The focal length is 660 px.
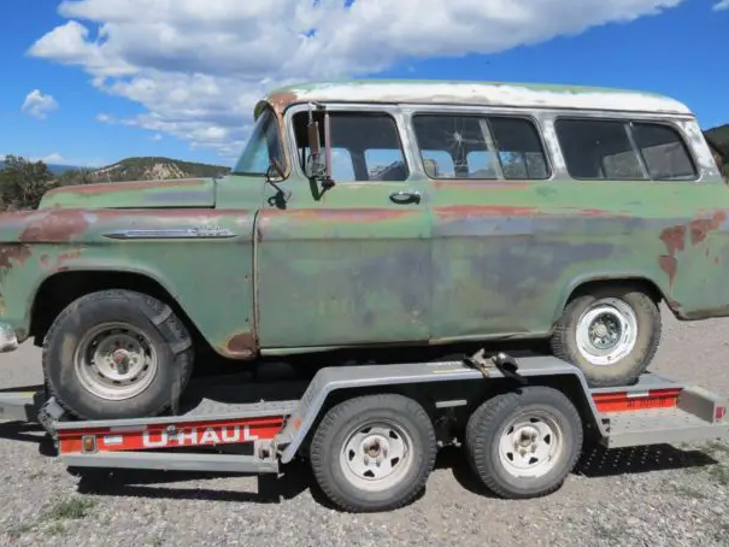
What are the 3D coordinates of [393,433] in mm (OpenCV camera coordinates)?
(172, 951, 3919)

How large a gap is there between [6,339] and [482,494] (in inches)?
119

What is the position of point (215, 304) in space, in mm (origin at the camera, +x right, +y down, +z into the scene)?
(-874, 180, 3840)

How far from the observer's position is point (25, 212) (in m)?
3.85

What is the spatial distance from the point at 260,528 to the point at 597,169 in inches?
125

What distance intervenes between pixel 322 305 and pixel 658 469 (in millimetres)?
2633

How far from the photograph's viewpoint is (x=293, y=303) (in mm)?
3861

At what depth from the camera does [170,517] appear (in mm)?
3831

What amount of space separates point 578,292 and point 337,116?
1.95 meters

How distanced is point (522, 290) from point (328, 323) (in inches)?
48.7

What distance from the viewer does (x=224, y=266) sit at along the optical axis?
3.81 meters

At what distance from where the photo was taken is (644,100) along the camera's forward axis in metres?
4.62

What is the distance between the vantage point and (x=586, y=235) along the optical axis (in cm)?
419

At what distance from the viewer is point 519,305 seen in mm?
4147

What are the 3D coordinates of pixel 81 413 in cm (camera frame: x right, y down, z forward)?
(-167, 83, 386)

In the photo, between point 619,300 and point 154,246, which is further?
point 619,300

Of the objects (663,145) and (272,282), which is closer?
(272,282)

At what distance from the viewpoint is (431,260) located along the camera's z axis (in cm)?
397

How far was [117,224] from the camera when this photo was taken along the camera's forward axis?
3731 millimetres

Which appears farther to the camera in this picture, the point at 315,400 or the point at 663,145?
the point at 663,145

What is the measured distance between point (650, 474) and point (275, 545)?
8.45ft
